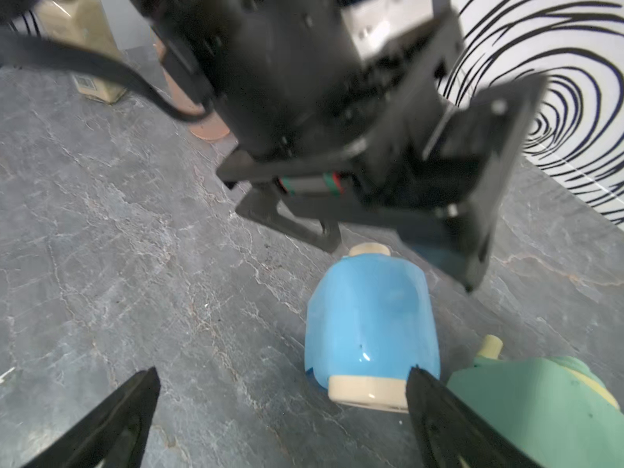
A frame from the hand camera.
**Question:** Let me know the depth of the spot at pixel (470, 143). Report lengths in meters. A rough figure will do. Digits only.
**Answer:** 0.08

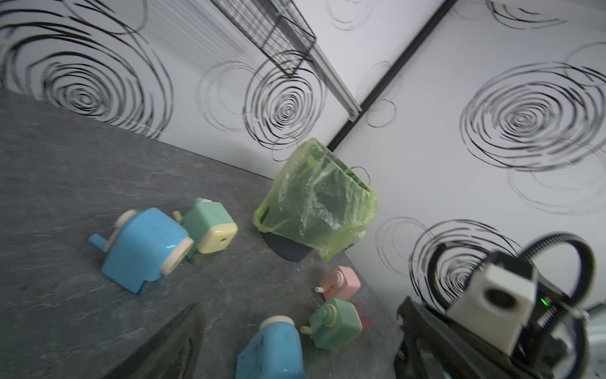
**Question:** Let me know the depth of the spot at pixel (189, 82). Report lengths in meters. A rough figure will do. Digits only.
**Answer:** 0.52

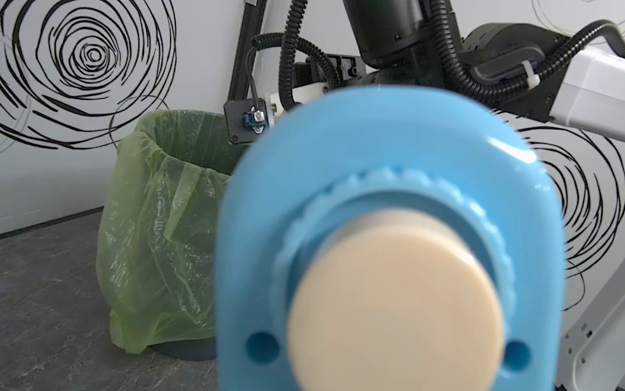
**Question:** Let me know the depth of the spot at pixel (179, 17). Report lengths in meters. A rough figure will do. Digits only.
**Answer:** 0.75

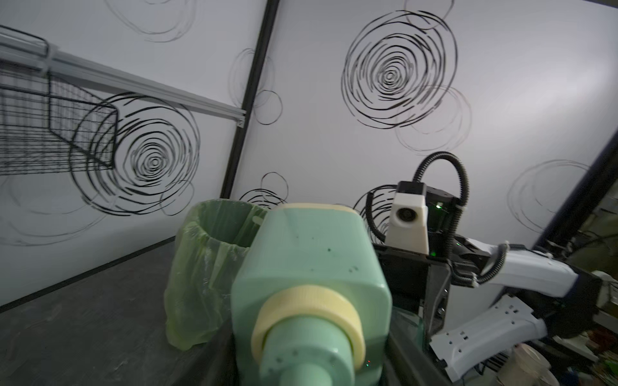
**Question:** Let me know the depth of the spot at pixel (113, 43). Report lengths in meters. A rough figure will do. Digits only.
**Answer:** 0.41

